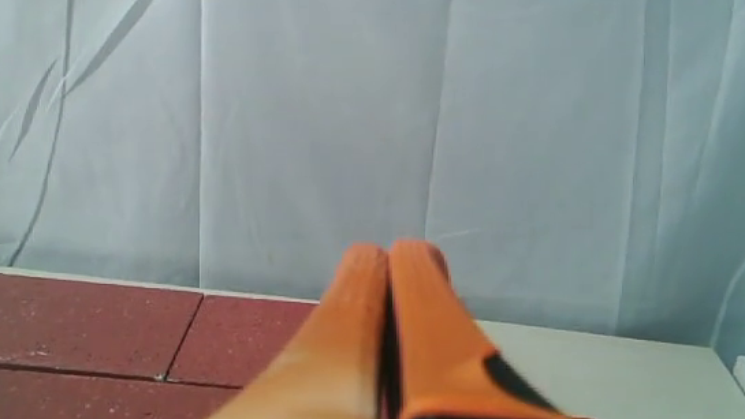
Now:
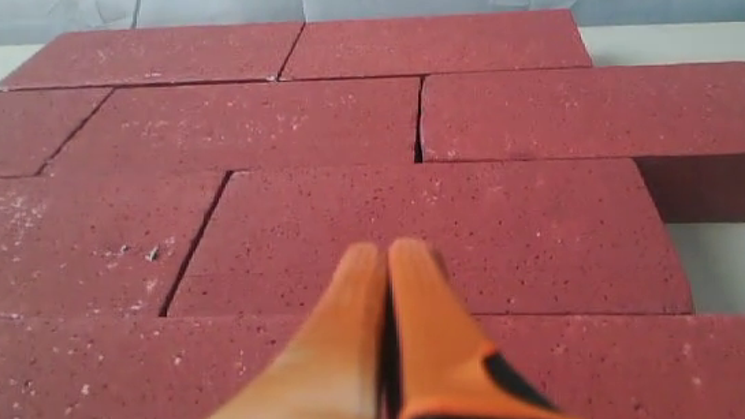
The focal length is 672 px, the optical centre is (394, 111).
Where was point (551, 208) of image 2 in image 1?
out of view
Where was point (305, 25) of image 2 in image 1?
[203, 298]
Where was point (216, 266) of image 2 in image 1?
out of view
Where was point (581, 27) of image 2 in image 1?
hidden
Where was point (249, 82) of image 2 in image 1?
[130, 383]
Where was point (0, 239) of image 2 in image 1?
out of view
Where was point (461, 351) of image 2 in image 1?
on the gripper
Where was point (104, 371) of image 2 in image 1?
out of view
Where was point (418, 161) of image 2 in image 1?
out of view
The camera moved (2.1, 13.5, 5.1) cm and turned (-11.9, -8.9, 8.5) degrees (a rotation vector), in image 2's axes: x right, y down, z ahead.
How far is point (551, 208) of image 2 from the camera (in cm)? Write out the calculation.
In image 1: out of view, so can't triangulate
Estimated depth ≈ 35.1 cm
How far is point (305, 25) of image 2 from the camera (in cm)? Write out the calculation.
In image 1: (203, 298)
Lens distortion: small
Without the rotation = (203, 298) rotated by (11.9, 8.9, -8.5) degrees = (334, 168)
Parallax in y = 168 - 25 = 143 px
Pixels from centre = 168 - 111 = 57 px
Depth = (focal length × move down - pixels from centre × move ahead) / parallax = (672 × 13.5 - 57 × 5.1) / 143 = (9072 - 290.7) / 143 = 8781.3 / 143 = 61.4 cm
